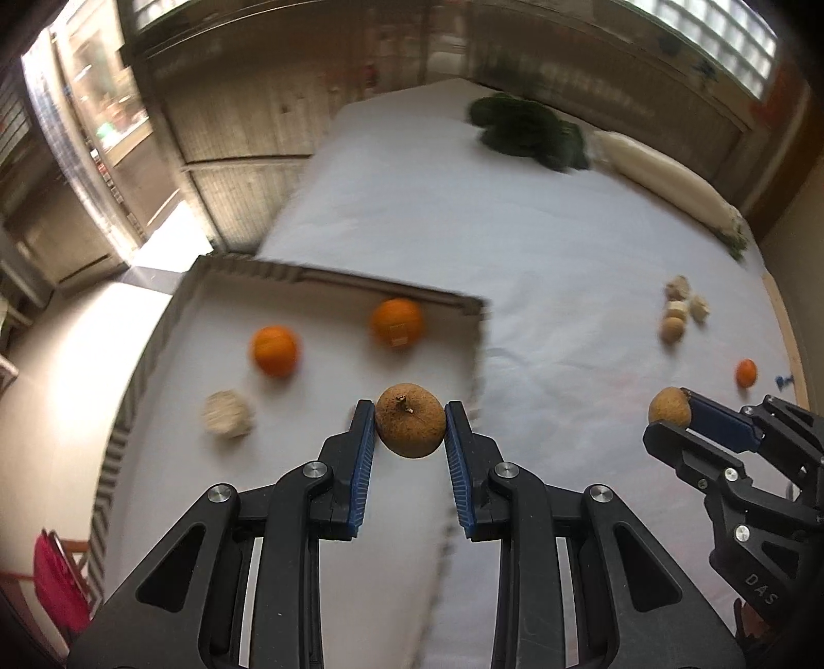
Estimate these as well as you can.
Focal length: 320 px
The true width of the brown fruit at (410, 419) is 2.5 cm.
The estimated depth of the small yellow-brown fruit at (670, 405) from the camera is 10.7 cm.
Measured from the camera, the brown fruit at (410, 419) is 10.7 cm away.
